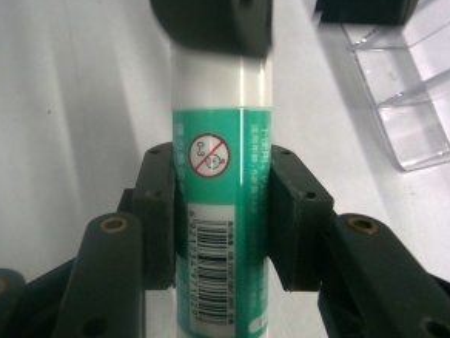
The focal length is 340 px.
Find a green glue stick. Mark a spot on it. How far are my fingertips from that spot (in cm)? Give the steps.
Where the fingertips would meet: pixel (213, 178), depth ~ 11.2 cm
Green glue stick: pixel (221, 82), depth ~ 7.7 cm
Ahead = object depth - fingertip depth = 7.7 - 11.2 = -3.5 cm
Right of the fingertips ~ -0.1 cm
Down from the fingertips ~ -2.5 cm
Straight-line distance = sqrt(ahead**2 + right**2 + down**2) = sqrt((-3.5)**2 + (-0.1)**2 + (-2.5)**2) = 4.3 cm
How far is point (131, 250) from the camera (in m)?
0.06
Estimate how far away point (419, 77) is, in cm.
23.3
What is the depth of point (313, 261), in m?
0.07
